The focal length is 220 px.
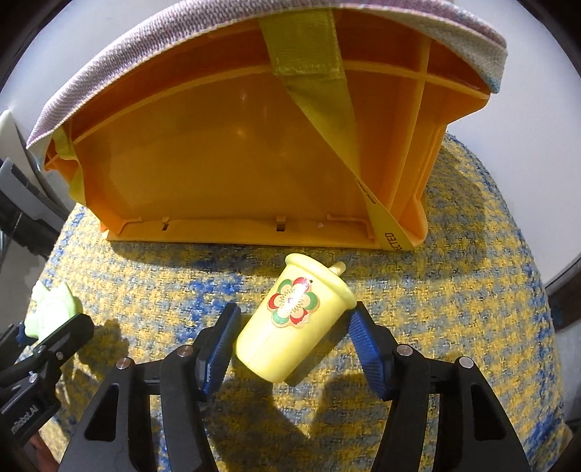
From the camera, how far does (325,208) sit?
128 mm

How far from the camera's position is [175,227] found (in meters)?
0.15

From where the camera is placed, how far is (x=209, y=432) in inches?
3.27

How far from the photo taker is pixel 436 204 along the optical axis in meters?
0.15

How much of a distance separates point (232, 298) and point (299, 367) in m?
0.06

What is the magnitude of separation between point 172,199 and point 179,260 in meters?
0.04

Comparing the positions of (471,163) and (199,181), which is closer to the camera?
(199,181)

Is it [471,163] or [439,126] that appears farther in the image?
[471,163]

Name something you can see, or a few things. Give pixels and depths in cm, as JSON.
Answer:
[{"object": "yellow strap", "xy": [319, 90], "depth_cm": 5.5}, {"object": "orange plastic crate", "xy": [254, 145], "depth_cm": 9.0}, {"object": "yellow toy cup", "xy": [294, 319], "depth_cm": 8.8}]

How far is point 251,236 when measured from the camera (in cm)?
14.0

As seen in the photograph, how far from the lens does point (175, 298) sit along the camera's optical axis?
0.13 m

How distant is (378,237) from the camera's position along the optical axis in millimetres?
121

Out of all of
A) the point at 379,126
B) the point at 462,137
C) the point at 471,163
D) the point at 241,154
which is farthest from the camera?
the point at 462,137

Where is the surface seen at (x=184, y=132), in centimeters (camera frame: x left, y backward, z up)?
(4.9, -8.1, 5.2)

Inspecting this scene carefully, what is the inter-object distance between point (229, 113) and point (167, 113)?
29mm

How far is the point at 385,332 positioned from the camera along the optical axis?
8.2cm

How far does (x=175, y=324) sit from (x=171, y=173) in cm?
9.1

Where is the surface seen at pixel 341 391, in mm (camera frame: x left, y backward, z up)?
(-24, -95, -72)
